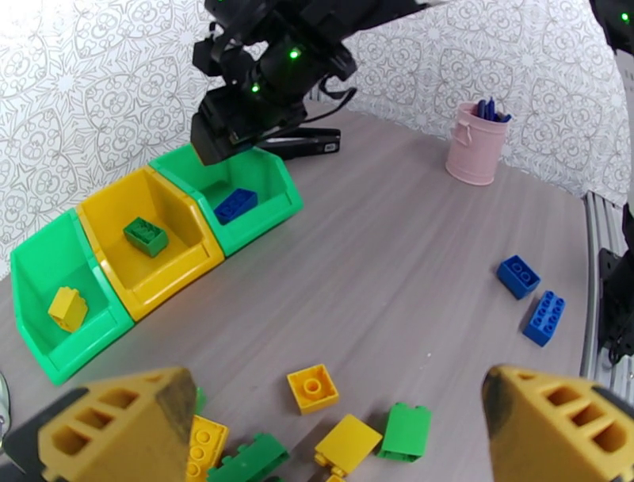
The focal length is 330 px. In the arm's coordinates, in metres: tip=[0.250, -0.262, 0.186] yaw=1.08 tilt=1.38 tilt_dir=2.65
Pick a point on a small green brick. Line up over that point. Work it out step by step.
Small green brick: pixel (403, 444)
Going straight down, the gripper lands at: (328, 470)
Gap right in the picture ≈ 0.053 m
Gap up in the picture ≈ 0.018 m
Picture right, in the arm's axes = (cos(yaw), sin(yaw)) = (cos(1.08), sin(1.08)) = (0.471, 0.882)
Picture up, in the arm's axes = (-sin(yaw), cos(yaw)) = (-0.882, 0.471)
Move = gap right * picture right + gap up * picture up = 0.053 * (0.471, 0.882) + 0.018 * (-0.882, 0.471) = (0.009, 0.055) m
Goal = tip + move = (0.250, -0.262) + (0.009, 0.055) = (0.259, -0.207) m
Length of the move = sqrt(0.009^2 + 0.055^2) = 0.056 m
Already lined up (within 0.02 m)? 0.056 >= 0.02, so no
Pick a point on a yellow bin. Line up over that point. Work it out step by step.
Yellow bin: pixel (143, 281)
Going straight down, the gripper lands at: (328, 470)
Gap right in the picture ≈ -0.180 m
Gap up in the picture ≈ 0.148 m
Picture right, in the arm's axes = (cos(yaw), sin(yaw)) = (cos(1.08), sin(1.08)) = (0.471, 0.882)
Picture up, in the arm's axes = (-sin(yaw), cos(yaw)) = (-0.882, 0.471)
Move = gap right * picture right + gap up * picture up = -0.180 * (0.471, 0.882) + 0.148 * (-0.882, 0.471) = (-0.215, -0.089) m
Goal = tip + move = (0.250, -0.262) + (-0.215, -0.089) = (0.035, -0.351) m
Length of the move = sqrt((-0.215)^2 + (-0.089)^2) = 0.233 m
Already lined up (within 0.02 m)? 0.233 >= 0.02, so no
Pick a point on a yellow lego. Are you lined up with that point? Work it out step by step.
Yellow lego: pixel (313, 388)
Going straight down, the gripper lands at: (328, 470)
Gap right in the picture ≈ -0.013 m
Gap up in the picture ≈ 0.075 m
Picture right, in the arm's axes = (cos(yaw), sin(yaw)) = (cos(1.08), sin(1.08)) = (0.471, 0.882)
Picture up, in the arm's axes = (-sin(yaw), cos(yaw)) = (-0.882, 0.471)
Move = gap right * picture right + gap up * picture up = -0.013 * (0.471, 0.882) + 0.075 * (-0.882, 0.471) = (-0.072, 0.024) m
Goal = tip + move = (0.250, -0.262) + (-0.072, 0.024) = (0.178, -0.238) m
Length of the move = sqrt((-0.072)^2 + 0.024^2) = 0.076 m
Lined up (within 0.02 m)? 0.076 >= 0.02, so no
